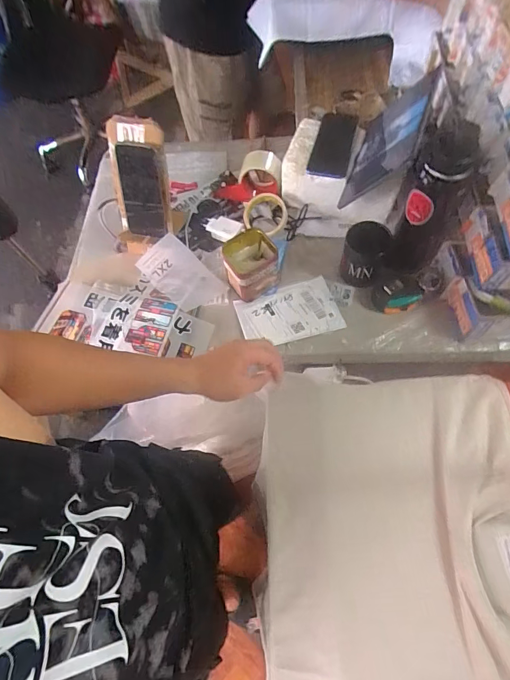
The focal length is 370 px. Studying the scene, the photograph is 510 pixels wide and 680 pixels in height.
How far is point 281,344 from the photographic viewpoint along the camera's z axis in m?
0.69

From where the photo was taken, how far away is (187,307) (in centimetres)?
70.0

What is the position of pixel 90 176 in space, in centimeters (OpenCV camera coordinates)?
(-92.5, -92.3, 215.5)

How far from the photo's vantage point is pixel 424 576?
39.4 cm

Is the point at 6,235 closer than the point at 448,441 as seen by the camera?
No

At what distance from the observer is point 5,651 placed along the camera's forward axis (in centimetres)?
19.2

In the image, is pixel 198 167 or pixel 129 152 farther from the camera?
pixel 198 167

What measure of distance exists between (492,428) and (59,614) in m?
0.47

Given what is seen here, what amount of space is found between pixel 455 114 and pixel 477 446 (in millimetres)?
644

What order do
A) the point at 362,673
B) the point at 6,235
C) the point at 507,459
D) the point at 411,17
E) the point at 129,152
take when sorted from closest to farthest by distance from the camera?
the point at 362,673 < the point at 507,459 < the point at 129,152 < the point at 6,235 < the point at 411,17

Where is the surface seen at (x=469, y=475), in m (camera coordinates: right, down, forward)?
(0.252, 0.159, 0.428)

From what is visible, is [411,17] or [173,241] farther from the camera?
[411,17]

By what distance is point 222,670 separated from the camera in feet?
3.58

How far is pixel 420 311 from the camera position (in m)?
0.70

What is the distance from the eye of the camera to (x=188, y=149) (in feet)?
3.22

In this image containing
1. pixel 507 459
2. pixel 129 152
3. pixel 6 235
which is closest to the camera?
pixel 507 459

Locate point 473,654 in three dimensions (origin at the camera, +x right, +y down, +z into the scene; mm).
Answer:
(217, 311, 357)

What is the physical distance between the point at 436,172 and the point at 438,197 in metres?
0.08

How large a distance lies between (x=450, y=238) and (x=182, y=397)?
2.076 feet

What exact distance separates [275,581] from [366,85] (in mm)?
1248

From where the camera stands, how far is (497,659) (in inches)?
13.86

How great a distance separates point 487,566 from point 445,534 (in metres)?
0.05

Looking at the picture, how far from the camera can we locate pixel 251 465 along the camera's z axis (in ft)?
3.62
